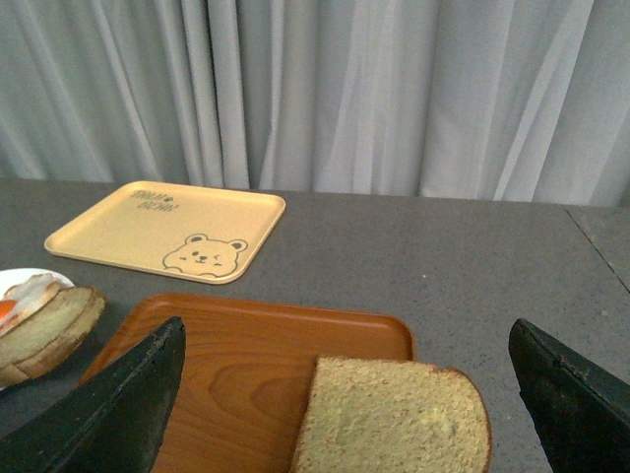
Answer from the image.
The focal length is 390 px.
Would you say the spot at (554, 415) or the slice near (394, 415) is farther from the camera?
The slice near (394, 415)
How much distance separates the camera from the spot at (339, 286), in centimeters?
Around 48.8 cm
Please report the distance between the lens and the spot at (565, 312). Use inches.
Around 17.5 in
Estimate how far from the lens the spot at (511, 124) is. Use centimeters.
Around 57.0 cm
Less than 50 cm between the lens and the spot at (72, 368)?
Yes
